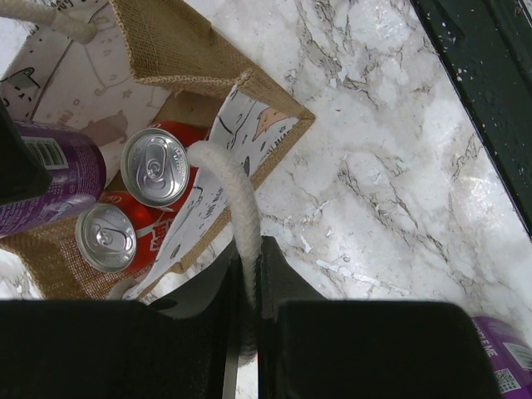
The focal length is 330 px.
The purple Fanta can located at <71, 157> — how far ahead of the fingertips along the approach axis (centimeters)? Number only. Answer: 6.6
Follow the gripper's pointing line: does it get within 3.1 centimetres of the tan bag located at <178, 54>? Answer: No.
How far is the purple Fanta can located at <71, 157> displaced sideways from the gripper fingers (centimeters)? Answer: left 11.2
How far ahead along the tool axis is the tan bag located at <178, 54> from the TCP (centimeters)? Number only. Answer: 12.9
